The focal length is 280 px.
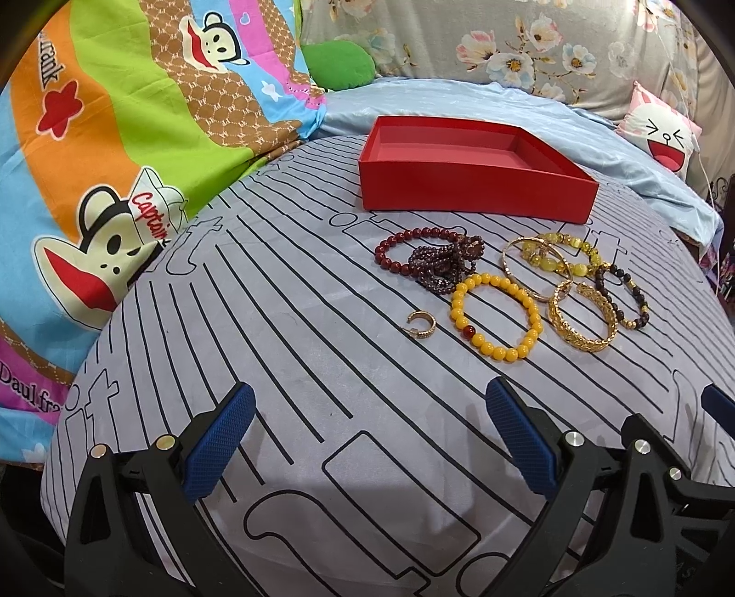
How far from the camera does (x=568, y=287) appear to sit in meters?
0.170

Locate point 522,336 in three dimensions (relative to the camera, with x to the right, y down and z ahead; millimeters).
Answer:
(93, 23, 152)

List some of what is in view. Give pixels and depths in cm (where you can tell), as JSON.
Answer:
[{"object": "ring", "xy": [421, 325]}, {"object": "red box", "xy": [476, 193], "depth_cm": 22.8}]

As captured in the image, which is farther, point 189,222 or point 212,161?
point 212,161

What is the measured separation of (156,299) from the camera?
0.192m

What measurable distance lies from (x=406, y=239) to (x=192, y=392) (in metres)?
0.190

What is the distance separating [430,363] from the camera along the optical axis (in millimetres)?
147

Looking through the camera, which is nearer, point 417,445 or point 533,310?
point 417,445

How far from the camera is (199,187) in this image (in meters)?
0.302

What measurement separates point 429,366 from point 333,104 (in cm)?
66.4

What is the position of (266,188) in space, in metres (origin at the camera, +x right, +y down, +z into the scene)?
(-0.127, -0.137, 0.318)

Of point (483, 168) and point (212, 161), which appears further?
point (212, 161)

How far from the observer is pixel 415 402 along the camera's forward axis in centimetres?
13.2

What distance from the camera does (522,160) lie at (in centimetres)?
35.7

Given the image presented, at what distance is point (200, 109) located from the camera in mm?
322

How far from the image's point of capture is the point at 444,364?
0.145m

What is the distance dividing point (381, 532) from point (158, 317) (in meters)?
0.211

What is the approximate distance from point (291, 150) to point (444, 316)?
41.0 centimetres
